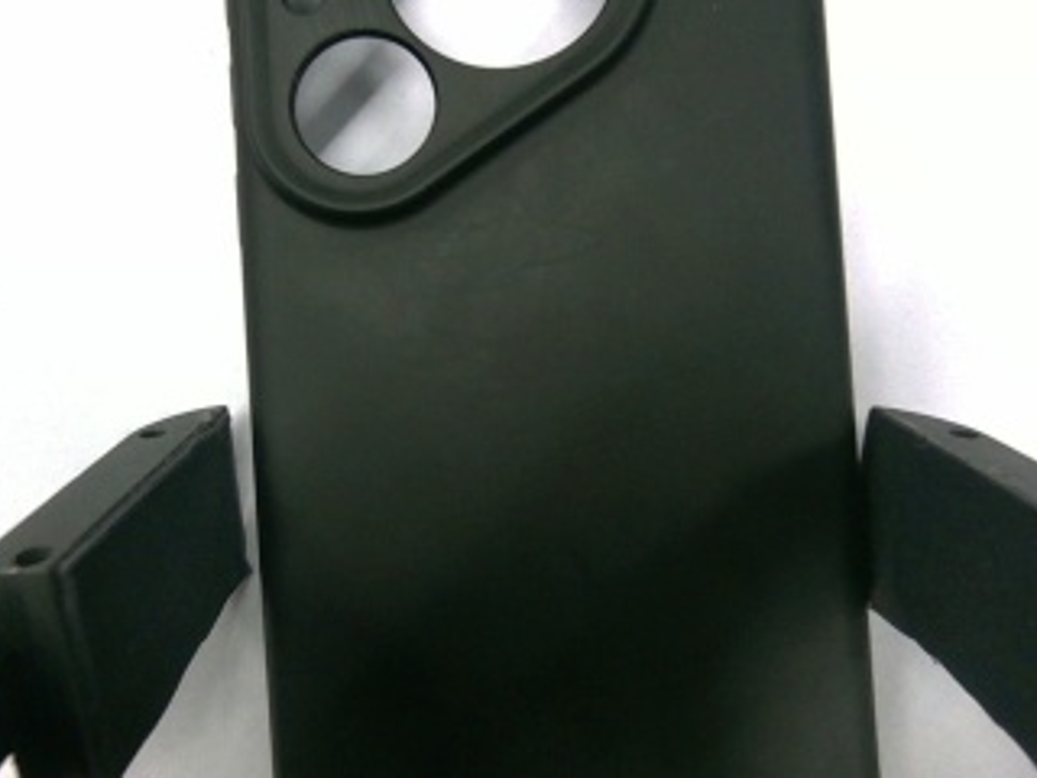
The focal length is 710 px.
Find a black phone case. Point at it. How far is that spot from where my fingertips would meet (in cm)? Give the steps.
Where the fingertips would meet: pixel (546, 436), depth ≈ 11.4 cm
Black phone case: pixel (565, 562), depth ≈ 8.4 cm
Ahead = object depth - fingertip depth = 8.4 - 11.4 = -3.0 cm
Right of the fingertips ≈ 0.0 cm
Down from the fingertips ≈ 1.3 cm
Distance = sqrt(ahead^2 + right^2 + down^2) = sqrt((-3.0)^2 + 0.0^2 + 1.3^2) = 3.3 cm
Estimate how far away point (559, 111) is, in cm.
8.3
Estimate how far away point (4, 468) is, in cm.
10.0
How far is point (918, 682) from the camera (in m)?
0.093
